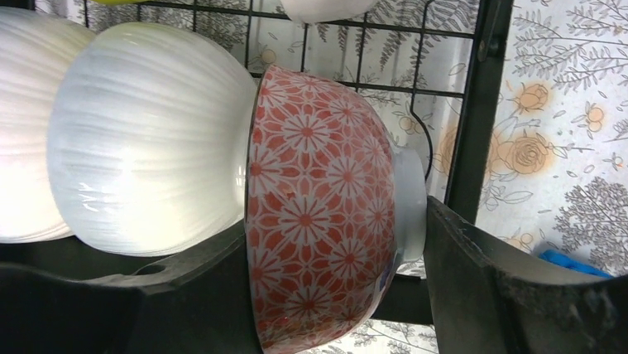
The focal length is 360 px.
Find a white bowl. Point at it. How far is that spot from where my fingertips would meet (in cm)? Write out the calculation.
Where the fingertips would meet: pixel (352, 203), depth ≈ 14.9 cm
White bowl: pixel (42, 39), depth ≈ 15.6 cm
Ahead = object depth - fingertip depth = 15.6 - 14.9 = 0.7 cm
Right of the fingertips ≈ -13.6 cm
Down from the fingertips ≈ -7.1 cm
Straight-line distance = √(ahead² + right² + down²) = √(0.7² + (-13.6)² + (-7.1)²) = 15.4 cm
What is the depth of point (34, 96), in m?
0.146
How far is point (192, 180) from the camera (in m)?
0.146
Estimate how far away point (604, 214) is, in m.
0.254
